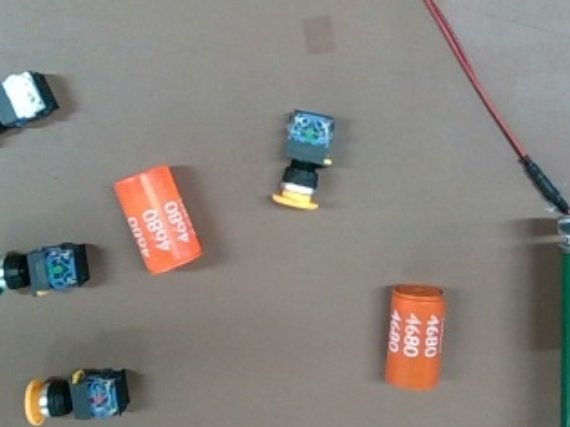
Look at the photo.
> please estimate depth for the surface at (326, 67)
About 584 mm from the camera.
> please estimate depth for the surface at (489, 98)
About 574 mm from the camera.
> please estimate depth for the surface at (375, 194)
About 596 mm from the camera.
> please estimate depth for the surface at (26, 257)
About 604 mm from the camera.
